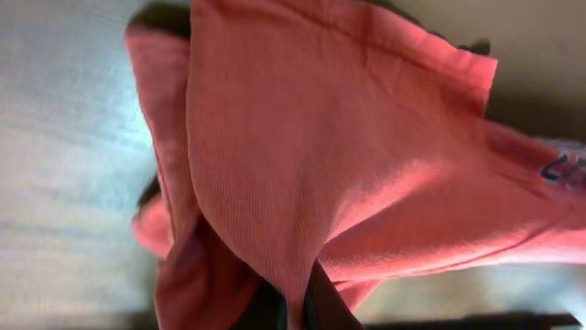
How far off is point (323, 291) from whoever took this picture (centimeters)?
It's 6.8 cm away.
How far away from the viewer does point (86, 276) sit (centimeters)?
Looks like 22.3 cm.
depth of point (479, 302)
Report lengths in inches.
Roughly 16.8 in from the viewpoint.
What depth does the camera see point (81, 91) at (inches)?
6.0 in, roughly.
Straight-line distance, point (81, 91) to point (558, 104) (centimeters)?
About 34.0 cm, straight-line.
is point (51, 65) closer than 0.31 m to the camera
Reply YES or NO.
YES
